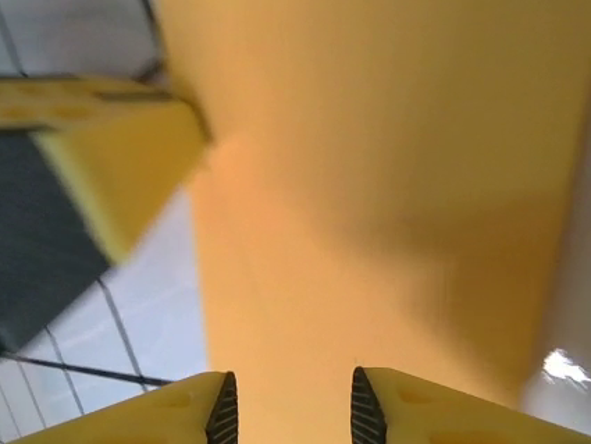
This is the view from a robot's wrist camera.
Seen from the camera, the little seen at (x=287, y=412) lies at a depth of 16.0 centimetres.
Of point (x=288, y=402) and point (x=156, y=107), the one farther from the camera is point (x=288, y=402).
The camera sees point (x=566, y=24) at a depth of 7.6 centimetres.
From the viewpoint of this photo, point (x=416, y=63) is 9.4 centimetres away.
